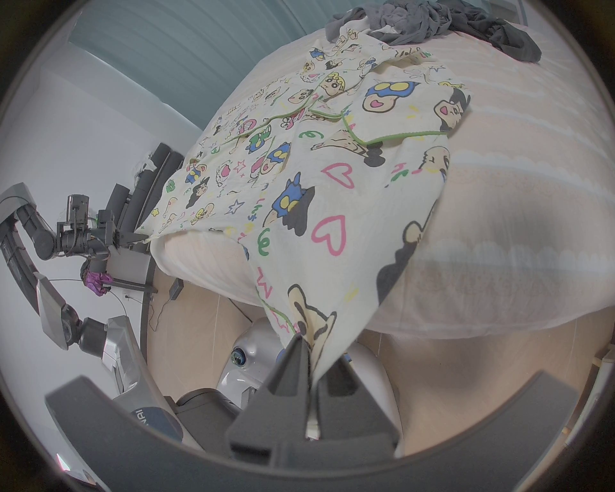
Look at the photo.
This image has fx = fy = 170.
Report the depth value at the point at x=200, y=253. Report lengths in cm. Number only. 22.8
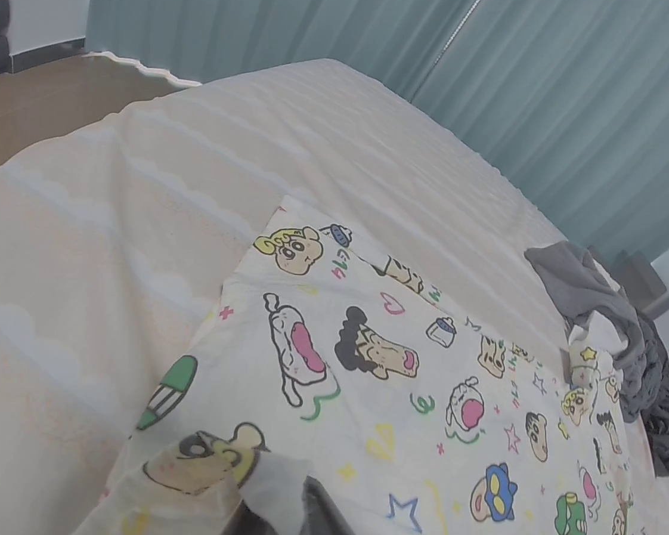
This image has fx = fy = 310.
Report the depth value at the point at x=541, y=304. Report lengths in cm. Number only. 44.6
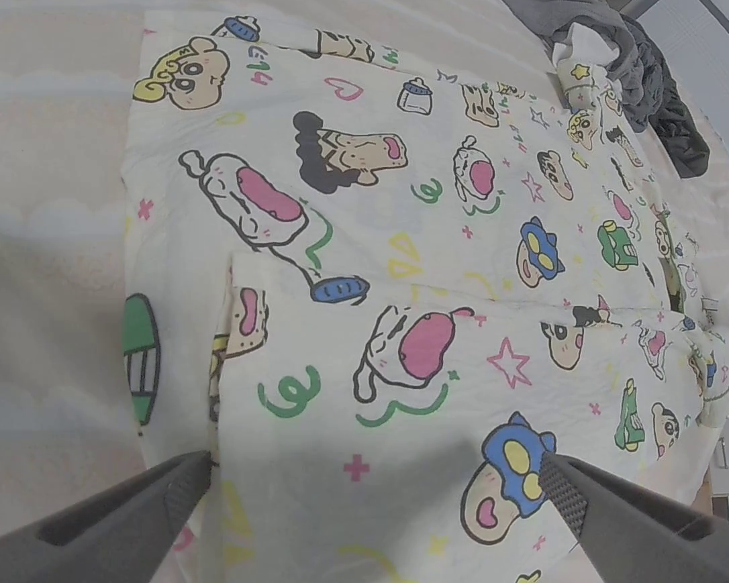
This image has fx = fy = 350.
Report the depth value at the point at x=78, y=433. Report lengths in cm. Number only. 8.4
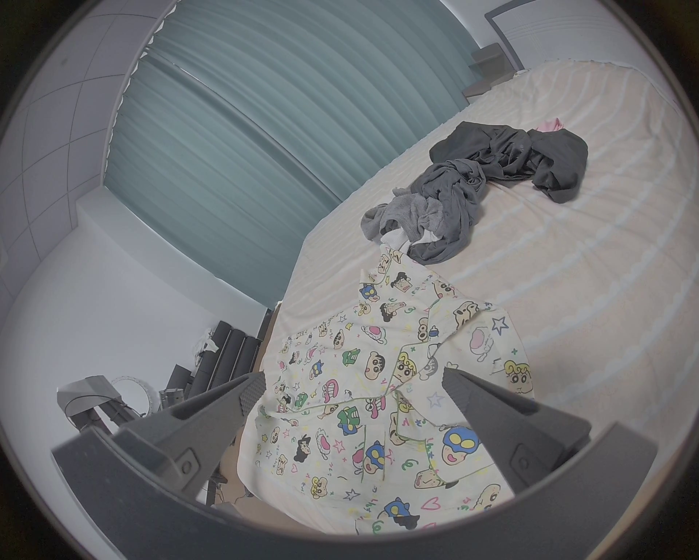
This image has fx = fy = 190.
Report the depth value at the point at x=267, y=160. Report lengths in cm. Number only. 123.1
